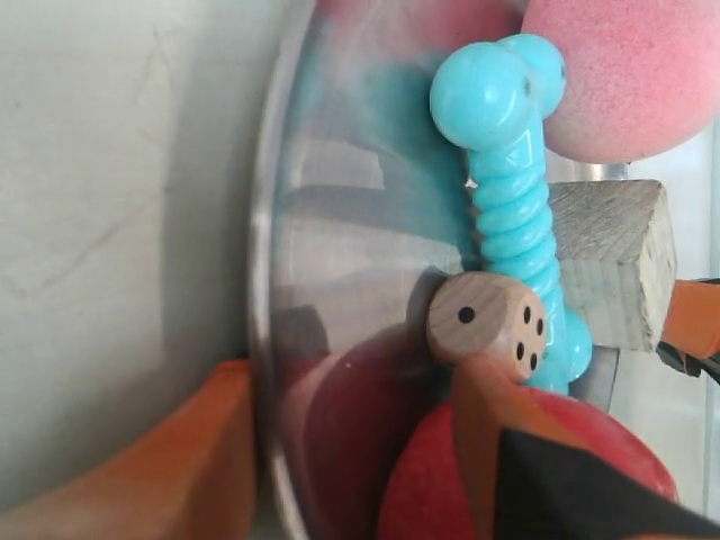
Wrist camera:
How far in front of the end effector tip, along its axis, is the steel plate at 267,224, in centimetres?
1.4 centimetres

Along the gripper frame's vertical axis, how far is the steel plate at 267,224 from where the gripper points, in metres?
Up 0.034 metres

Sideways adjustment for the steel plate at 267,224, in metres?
Left 0.022 metres

